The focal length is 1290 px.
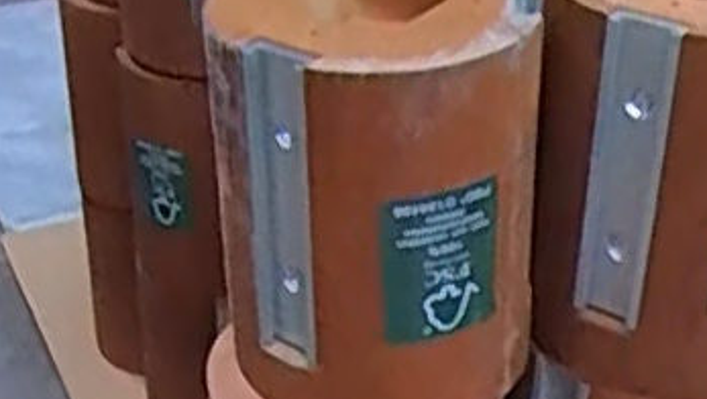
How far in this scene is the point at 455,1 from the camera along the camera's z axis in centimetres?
30.5

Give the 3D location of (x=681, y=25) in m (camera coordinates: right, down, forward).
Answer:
(0.073, -0.039, 0.295)

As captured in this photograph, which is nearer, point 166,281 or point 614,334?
point 614,334

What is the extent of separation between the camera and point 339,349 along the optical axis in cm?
30.9

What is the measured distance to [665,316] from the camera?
32.2cm

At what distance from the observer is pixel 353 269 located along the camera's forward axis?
29.8cm

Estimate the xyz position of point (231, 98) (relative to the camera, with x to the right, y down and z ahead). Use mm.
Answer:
(-28, -23, 298)

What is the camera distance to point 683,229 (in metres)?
0.31

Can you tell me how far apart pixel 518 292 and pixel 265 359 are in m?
0.07

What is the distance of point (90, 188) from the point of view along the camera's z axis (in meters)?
0.62

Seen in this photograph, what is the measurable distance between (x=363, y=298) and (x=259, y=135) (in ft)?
0.15

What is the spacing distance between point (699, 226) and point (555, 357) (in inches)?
2.37

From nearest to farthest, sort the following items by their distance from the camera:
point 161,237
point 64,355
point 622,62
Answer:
1. point 622,62
2. point 161,237
3. point 64,355

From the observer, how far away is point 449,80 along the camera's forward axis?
27.7 cm

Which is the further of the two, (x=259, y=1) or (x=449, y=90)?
(x=259, y=1)

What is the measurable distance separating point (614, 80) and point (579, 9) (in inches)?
0.74

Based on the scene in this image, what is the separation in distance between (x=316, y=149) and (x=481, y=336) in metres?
0.07

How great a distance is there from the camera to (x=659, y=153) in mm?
310

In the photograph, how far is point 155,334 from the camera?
59.9 centimetres

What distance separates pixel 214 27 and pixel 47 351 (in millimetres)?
431

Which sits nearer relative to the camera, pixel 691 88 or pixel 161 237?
pixel 691 88

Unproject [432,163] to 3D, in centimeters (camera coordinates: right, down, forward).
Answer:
(1.7, -0.8, 28.5)

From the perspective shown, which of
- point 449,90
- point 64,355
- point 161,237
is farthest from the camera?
point 64,355
